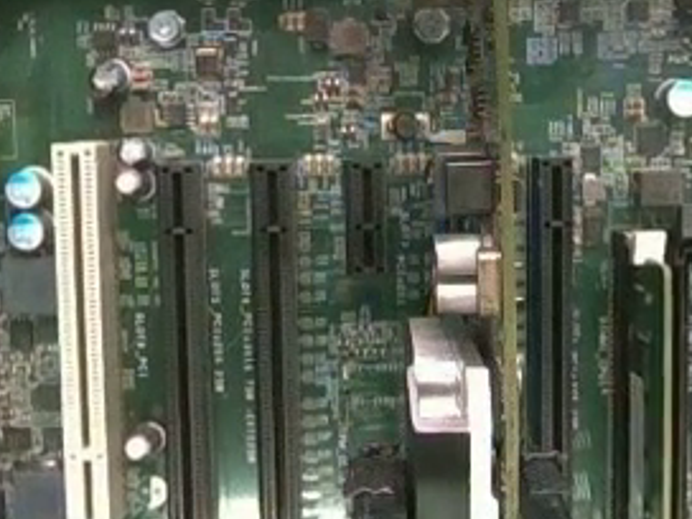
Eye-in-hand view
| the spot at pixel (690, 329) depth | 225 mm |
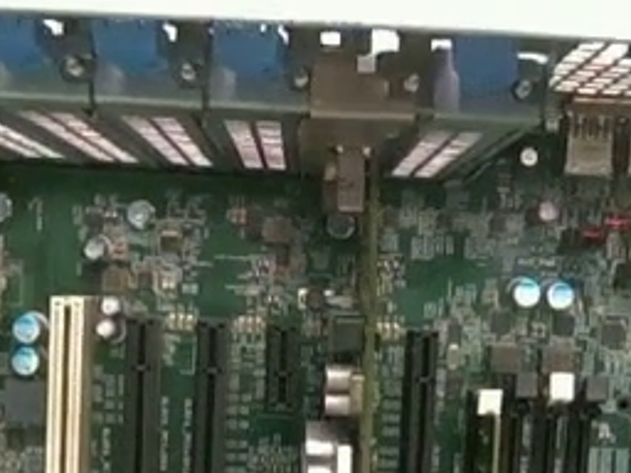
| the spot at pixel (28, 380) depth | 281 mm |
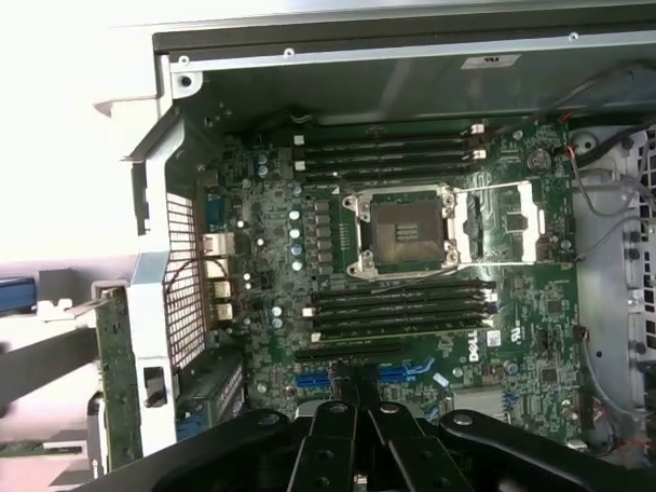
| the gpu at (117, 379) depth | 305 mm |
